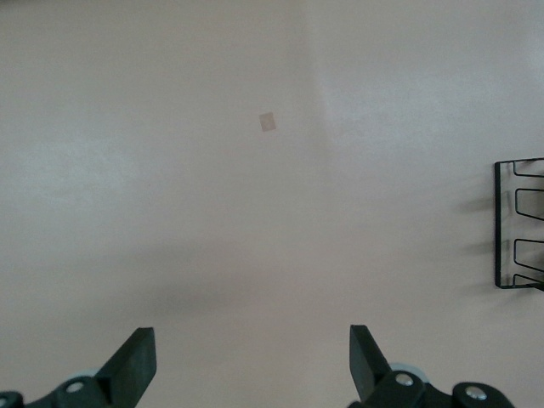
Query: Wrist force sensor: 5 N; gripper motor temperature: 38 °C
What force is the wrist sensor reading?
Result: 5 N
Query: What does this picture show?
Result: It shows a mostly bare pale surface with two dark gripper fingers at the bottom and part of a black wire-like frame at the right edge.
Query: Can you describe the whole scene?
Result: A plain, pale grey-beige surface fills most of the view, with a small tan square mark above the middle. Part of a black frame with bent thin bars comes in from the right edge. Two black gripper fingers with round silver bolts reach in from the bottom.
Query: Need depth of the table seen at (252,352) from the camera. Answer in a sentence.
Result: The depth is 60.4 cm.
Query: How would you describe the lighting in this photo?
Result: Soft and slightly dim, with faint shadows
